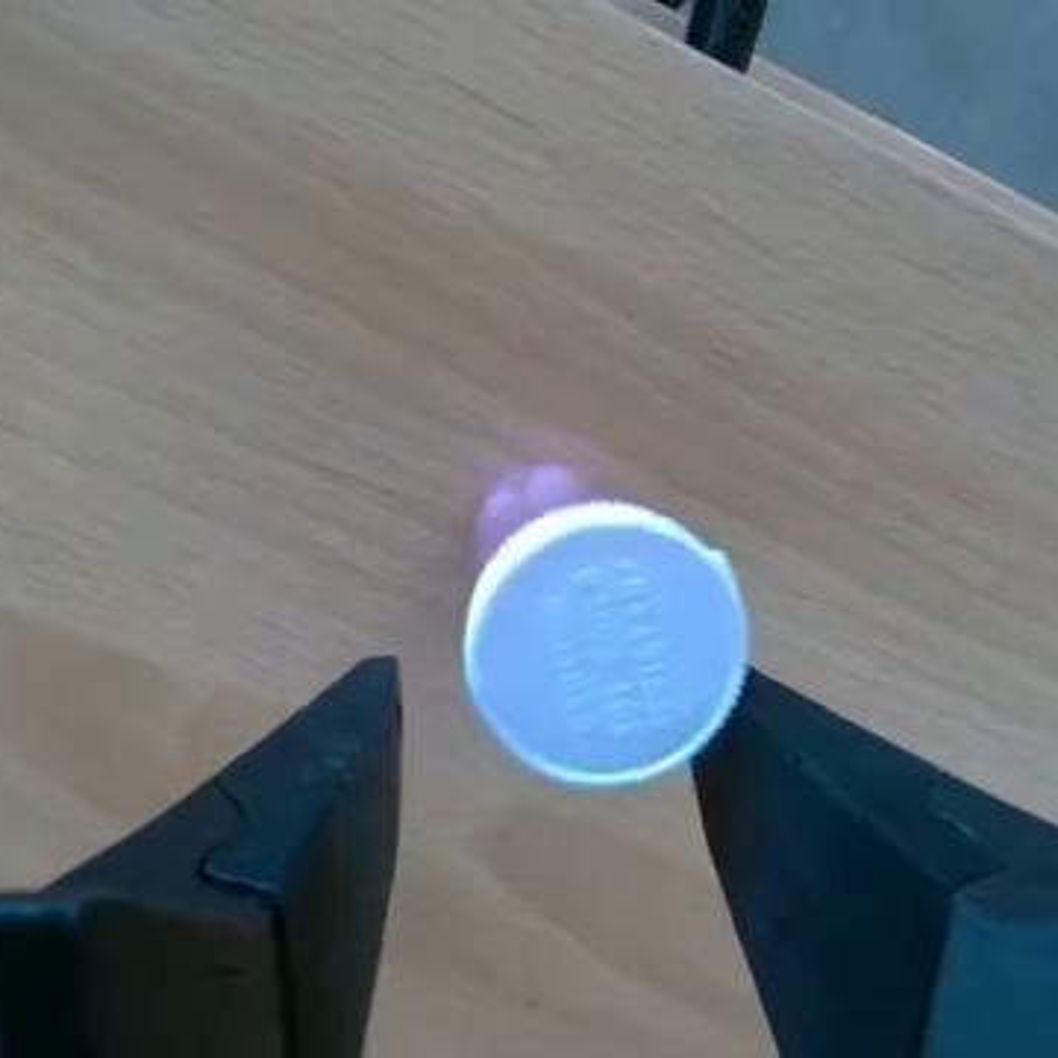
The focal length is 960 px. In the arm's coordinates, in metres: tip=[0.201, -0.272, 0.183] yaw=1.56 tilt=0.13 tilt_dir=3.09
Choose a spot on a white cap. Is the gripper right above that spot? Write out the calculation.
White cap: at (609, 621)
Going straight down, the gripper lands at: (562, 693)
Error right in the image: about 0.002 m
Error up in the image: about 0.015 m
Image right, in the arm's axes = (cos(yaw), sin(yaw)) = (cos(1.56), sin(1.56)) = (0.011, 1.000)
Image up, in the arm's axes = (-sin(yaw), cos(yaw)) = (-1.000, 0.011)
Move = error right * image right + error up * image up = 0.002 * (0.011, 1.000) + 0.015 * (-1.000, 0.011) = (-0.015, 0.002) m
Goal = tip + move = (0.201, -0.272) + (-0.015, 0.002) = (0.186, -0.270) m
Length of the move = sqrt((-0.015)^2 + 0.002^2) = 0.015 m
Lined up (within 0.02 m)? 0.015 < 0.02, so yes
